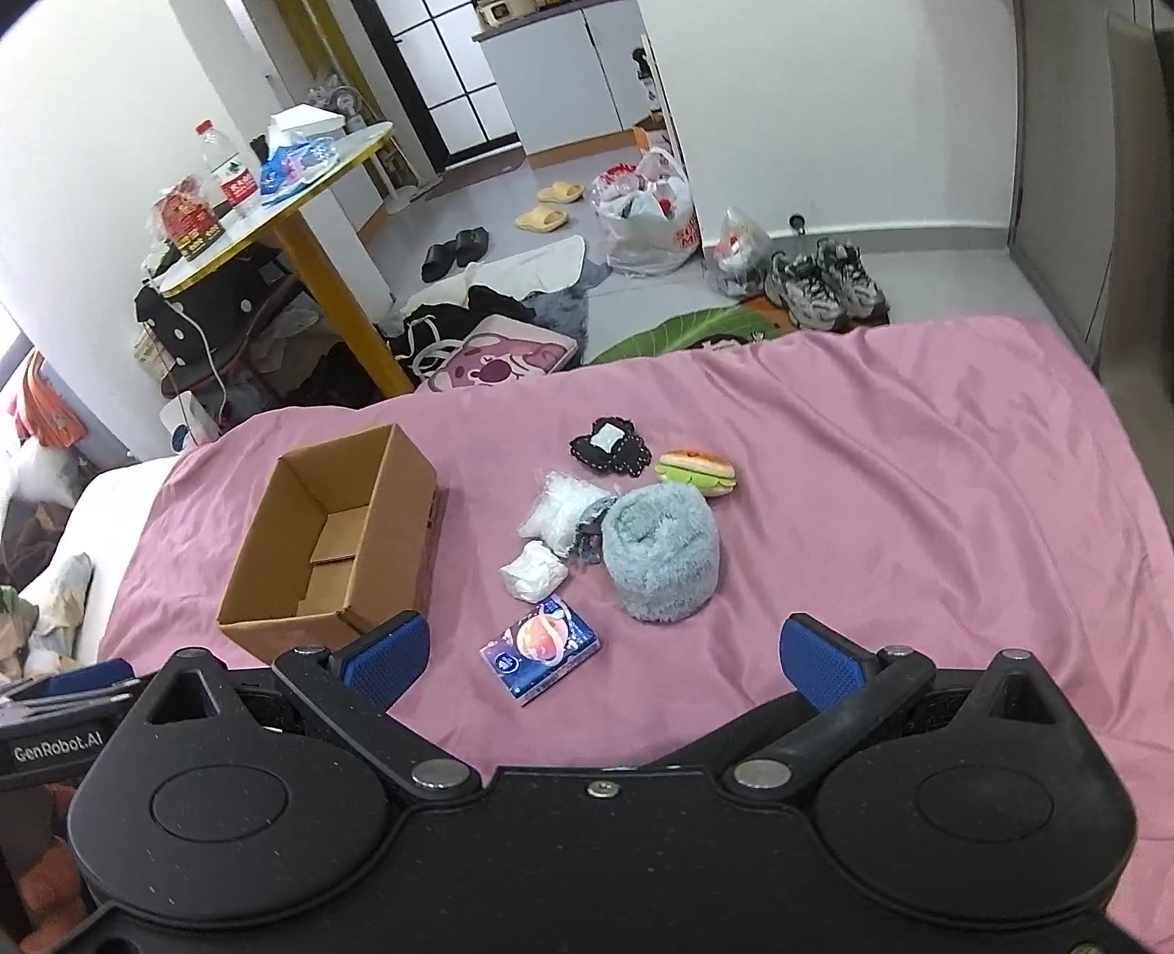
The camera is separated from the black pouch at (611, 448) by 45.4 centimeters.
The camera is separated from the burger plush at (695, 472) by 39.2 centimeters.
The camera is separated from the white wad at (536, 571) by 38.9 centimeters.
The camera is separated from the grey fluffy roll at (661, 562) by 32.7 centimeters.
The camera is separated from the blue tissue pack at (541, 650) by 35.2 centimeters.
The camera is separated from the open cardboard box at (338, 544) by 49.8 centimeters.
